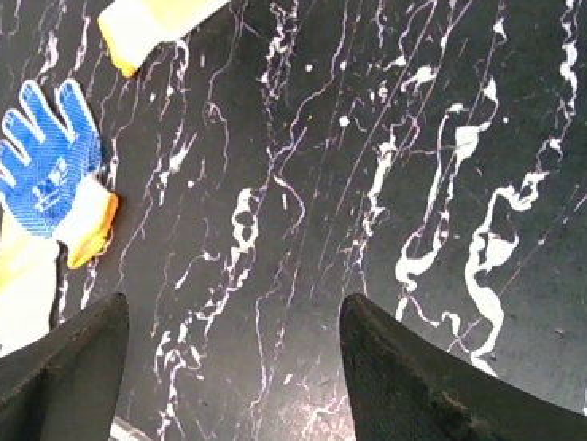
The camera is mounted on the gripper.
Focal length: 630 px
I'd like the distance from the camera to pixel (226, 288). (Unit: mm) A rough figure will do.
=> 436
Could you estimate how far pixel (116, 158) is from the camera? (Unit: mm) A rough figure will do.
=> 526
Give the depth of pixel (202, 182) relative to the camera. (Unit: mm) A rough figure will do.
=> 461
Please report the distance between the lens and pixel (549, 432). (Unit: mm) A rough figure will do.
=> 68
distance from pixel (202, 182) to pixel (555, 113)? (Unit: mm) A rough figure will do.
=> 244
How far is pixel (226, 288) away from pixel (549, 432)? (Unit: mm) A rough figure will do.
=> 376
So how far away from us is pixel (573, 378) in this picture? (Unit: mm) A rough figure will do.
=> 302
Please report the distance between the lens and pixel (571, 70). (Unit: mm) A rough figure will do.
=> 318
